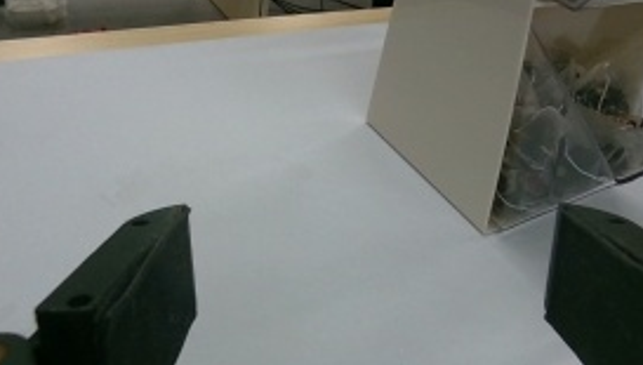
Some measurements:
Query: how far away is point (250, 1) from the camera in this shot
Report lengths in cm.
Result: It's roughly 180.9 centimeters from the lens.
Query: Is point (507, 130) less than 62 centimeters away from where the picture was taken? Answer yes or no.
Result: yes
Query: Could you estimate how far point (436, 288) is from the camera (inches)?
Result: Point (436, 288) sits about 10.5 inches away.
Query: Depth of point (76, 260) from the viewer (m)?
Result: Around 0.248 meters.
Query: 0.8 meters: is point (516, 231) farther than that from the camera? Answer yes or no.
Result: no
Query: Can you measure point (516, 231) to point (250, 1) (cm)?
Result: 167.9 centimeters or so.
